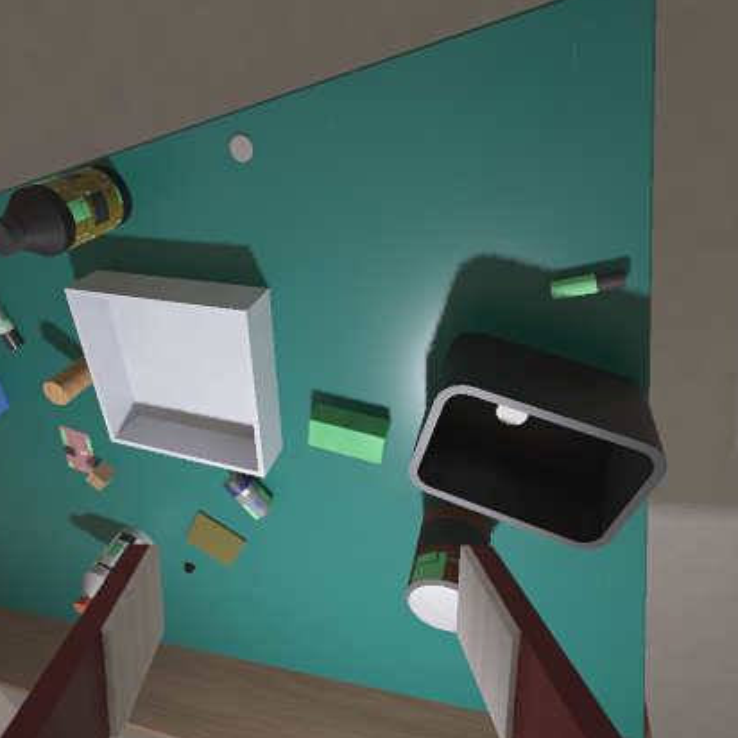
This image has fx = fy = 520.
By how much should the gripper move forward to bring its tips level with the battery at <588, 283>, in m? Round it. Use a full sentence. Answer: Ignoring sideways offset, the battery at <588, 283> is ahead of the fingertips along the tool axis by 0.29 metres.
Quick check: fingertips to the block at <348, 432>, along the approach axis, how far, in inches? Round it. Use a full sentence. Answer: The approach-axis offset between the TCP and the block at <348, 432> is 16 inches.
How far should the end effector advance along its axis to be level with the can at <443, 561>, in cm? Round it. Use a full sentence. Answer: The remaining forward travel before the fingers are even with the can at <443, 561> is 35 centimetres.
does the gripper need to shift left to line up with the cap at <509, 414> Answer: no
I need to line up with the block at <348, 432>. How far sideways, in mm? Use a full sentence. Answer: The lateral shift required before the jaws line up with the block at <348, 432> is 42 millimetres right.
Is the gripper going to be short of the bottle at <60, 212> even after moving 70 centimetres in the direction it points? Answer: no
